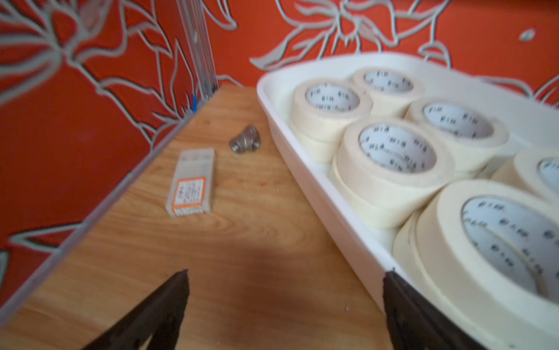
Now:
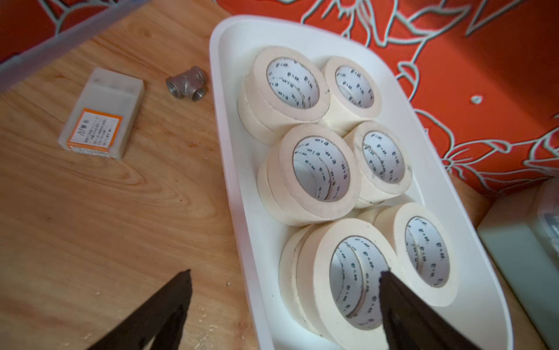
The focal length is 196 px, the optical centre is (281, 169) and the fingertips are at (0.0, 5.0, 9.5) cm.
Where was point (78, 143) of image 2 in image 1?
[179, 205]
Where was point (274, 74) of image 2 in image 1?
[311, 102]
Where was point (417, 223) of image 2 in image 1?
[551, 169]
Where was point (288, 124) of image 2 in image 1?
[341, 127]
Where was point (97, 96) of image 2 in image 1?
[186, 169]
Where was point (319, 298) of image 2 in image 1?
[477, 274]
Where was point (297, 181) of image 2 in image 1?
[376, 164]
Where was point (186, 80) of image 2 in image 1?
[244, 136]
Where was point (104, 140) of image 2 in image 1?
[197, 197]
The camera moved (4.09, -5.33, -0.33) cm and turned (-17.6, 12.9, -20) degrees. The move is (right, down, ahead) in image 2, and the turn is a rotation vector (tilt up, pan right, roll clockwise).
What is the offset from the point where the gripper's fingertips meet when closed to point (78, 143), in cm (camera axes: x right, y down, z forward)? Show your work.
Same point in image 1: (179, 205)
Lens distortion: small, but non-square pixels can throw off triangulation
Depth: about 19.4 cm
Right of the camera: about -20.2 cm
Down from the camera: about -2.4 cm
Offset = (right, down, depth) - fingertips = (-20.2, -2.4, 19.4) - (0.0, 5.0, 9.5) = (-20.2, -7.4, 9.9) cm
Between the fingers? no
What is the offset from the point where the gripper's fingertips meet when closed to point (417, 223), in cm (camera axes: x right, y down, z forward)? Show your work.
Same point in image 1: (551, 169)
Lens distortion: small, but non-square pixels can throw off triangulation
Depth: about 27.8 cm
Right of the camera: about 19.2 cm
Down from the camera: about 7.1 cm
Offset = (right, down, depth) - fingertips = (19.2, 7.1, 27.8) - (0.0, 5.0, 9.5) = (19.2, 2.1, 18.3) cm
Between the fingers? no
